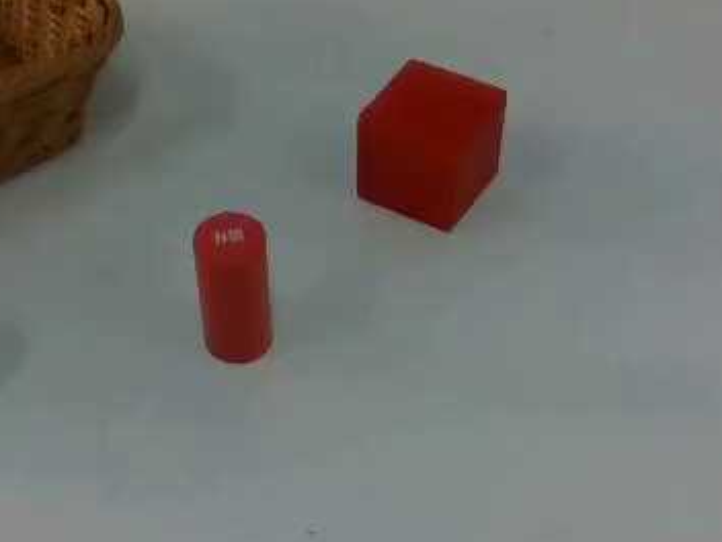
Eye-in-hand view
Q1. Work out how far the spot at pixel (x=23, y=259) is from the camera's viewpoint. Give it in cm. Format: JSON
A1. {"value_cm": 56.6}

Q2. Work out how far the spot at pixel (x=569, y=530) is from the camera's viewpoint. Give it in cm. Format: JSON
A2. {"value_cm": 46.1}

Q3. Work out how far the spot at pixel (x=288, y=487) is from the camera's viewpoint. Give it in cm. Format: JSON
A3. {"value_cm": 47.4}

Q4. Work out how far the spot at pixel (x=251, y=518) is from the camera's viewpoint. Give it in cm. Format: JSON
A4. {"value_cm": 46.3}

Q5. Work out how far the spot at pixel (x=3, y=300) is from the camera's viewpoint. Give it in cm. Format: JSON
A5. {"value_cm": 54.6}

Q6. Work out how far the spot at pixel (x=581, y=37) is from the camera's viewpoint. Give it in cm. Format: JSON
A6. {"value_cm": 68.8}

